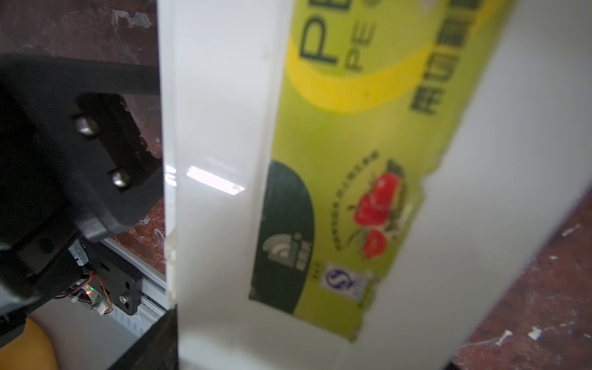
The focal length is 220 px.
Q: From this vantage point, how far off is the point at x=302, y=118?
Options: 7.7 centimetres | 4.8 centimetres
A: 4.8 centimetres
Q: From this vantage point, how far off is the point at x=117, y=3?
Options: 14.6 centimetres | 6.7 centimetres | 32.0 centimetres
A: 14.6 centimetres
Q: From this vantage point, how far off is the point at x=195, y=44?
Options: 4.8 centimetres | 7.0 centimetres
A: 4.8 centimetres
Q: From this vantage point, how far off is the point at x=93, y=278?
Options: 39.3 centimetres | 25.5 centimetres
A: 25.5 centimetres
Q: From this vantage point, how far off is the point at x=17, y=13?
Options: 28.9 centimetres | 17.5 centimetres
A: 17.5 centimetres
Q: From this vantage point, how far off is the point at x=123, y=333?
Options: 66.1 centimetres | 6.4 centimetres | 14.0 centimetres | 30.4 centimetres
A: 30.4 centimetres
